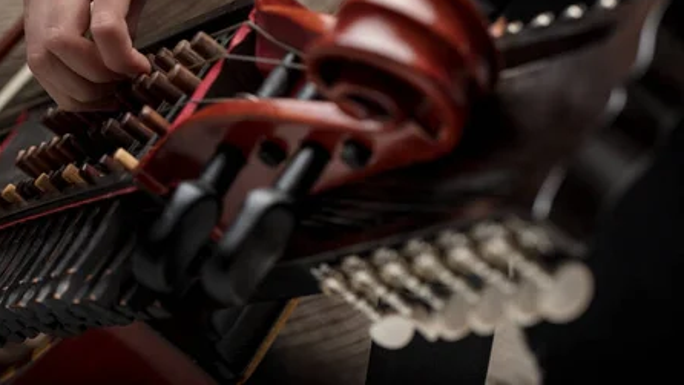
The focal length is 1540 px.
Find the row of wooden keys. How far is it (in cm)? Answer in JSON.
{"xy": [97, 134], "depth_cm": 72.8}
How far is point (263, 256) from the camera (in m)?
0.575
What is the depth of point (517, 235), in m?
0.496
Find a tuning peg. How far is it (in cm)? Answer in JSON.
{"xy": [545, 282], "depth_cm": 49.5}
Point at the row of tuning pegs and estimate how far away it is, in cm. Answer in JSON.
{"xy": [460, 284], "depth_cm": 52.0}
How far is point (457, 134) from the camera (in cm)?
53.3
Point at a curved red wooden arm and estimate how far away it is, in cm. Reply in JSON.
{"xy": [358, 77], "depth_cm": 53.2}
